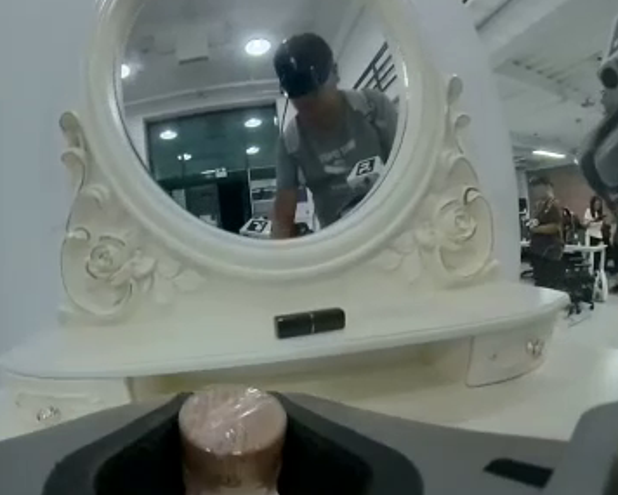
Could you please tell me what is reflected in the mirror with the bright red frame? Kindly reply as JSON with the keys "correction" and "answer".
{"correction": "The mirror's frame is cream-white, not bright red.", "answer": "A person wearing a dark cap, along with ceiling lights"}

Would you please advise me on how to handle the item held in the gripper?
Keep a gentle, steady grip so that its clear plastic wrapping doesn't slip or tear.

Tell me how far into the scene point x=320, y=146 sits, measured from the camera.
Around 38.6 centimetres.

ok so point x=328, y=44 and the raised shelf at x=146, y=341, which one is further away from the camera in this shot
Point x=328, y=44.

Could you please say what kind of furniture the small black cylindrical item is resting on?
A vanity table

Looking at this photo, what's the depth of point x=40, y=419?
Around 14.0 centimetres.

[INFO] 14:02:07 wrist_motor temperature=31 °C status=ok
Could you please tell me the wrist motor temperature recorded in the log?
31 °C

